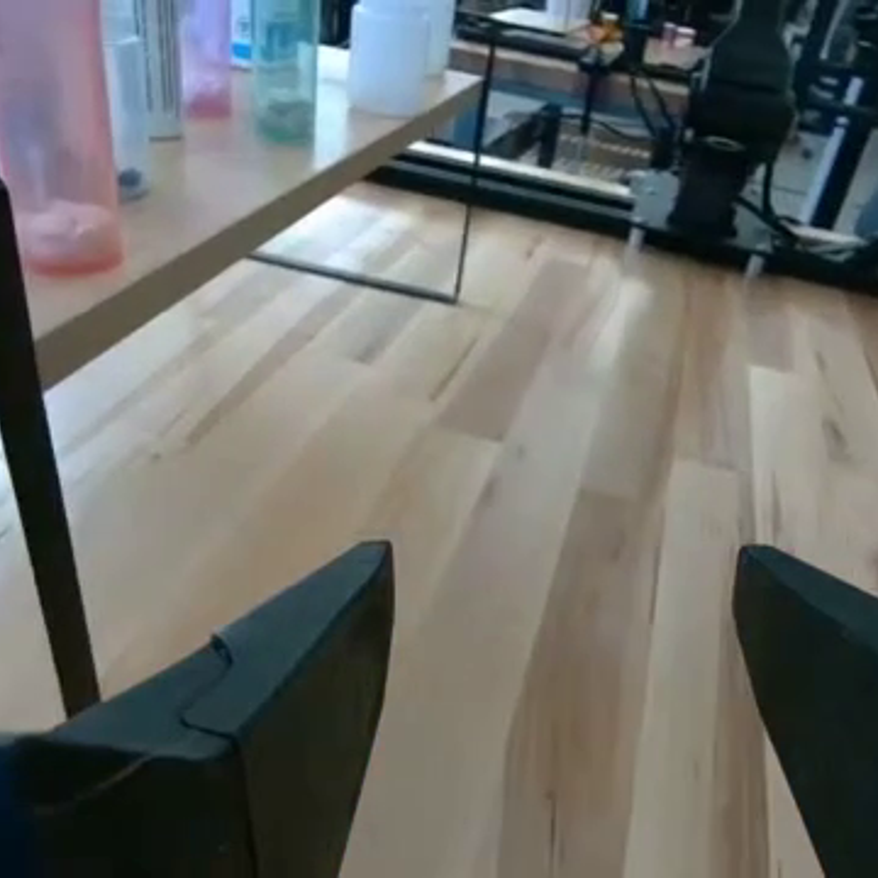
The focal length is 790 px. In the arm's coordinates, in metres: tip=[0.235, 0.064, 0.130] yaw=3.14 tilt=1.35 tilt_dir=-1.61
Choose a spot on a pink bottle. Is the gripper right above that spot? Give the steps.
Pink bottle: pixel (37, 123)
Where the gripper would land: below the image
Offset right in the image ≈ -0.112 m
Offset up in the image ≈ 0.089 m
Image right, in the arm's axes = (cos(yaw), sin(yaw)) = (cos(3.14), sin(3.14)) = (-1.000, 0.002)
Image up, in the arm's axes = (-sin(yaw), cos(yaw)) = (-0.002, -1.000)
Move = offset right × image right + offset up × image up = -0.112 × (-1.000, 0.002) + 0.089 × (-0.002, -1.000) = (0.112, -0.089) m
Goal = tip + move = (0.235, 0.064) + (0.112, -0.089) = (0.347, -0.025) m
Distance to move = √(0.112² + (-0.089)²) = 0.143 m
Lined up (within 0.02 m)? 0.143 ≥ 0.02, so no
